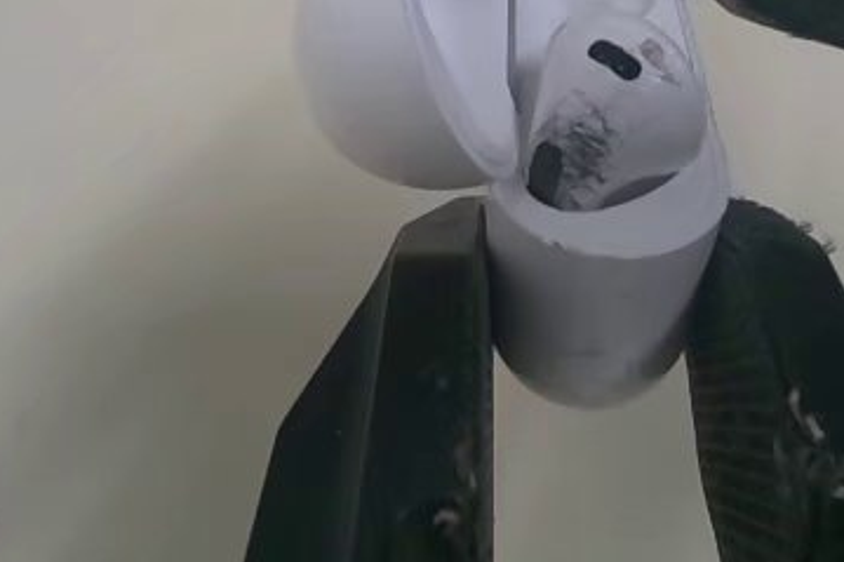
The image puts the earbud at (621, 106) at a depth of 7 centimetres.
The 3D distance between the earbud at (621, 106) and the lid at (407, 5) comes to 2 centimetres.
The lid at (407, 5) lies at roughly 7 centimetres from the camera.
